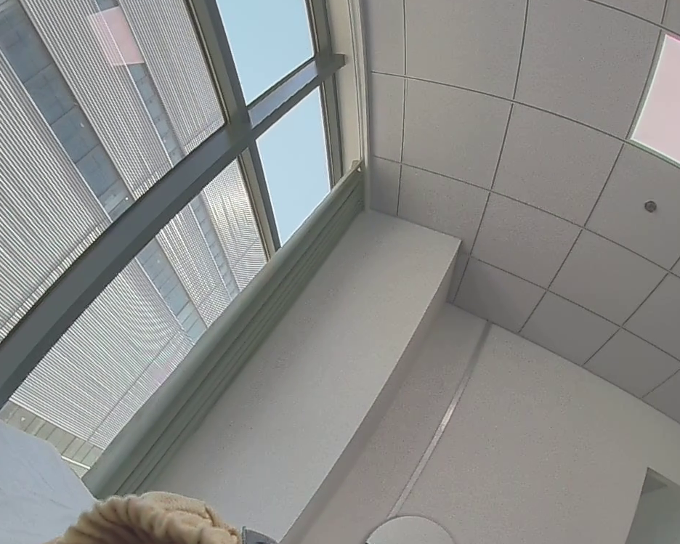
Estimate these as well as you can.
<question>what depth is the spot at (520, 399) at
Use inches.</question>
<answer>approx. 114.4 in</answer>
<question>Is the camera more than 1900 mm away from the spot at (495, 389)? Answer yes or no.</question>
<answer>yes</answer>
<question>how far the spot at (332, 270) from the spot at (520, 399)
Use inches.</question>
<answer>approx. 71.7 in</answer>
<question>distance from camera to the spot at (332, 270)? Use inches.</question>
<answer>approx. 106.1 in</answer>
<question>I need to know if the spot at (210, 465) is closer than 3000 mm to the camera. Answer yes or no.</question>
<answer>yes</answer>
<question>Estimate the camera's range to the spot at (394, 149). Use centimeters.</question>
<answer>approx. 259.4 cm</answer>
